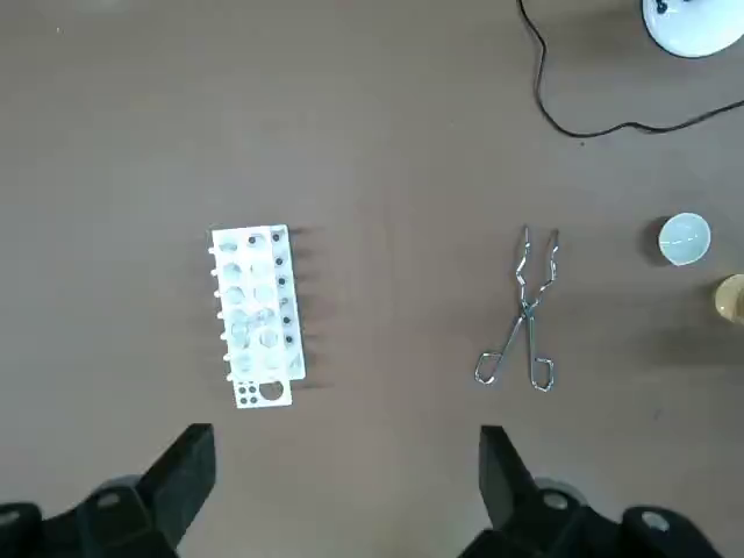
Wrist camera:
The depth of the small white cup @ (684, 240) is 58.4 centimeters.
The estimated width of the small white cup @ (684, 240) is 6.6 centimeters.
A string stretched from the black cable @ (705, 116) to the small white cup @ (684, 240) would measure 16.1 centimeters.
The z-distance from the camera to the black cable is 57.9 centimeters.
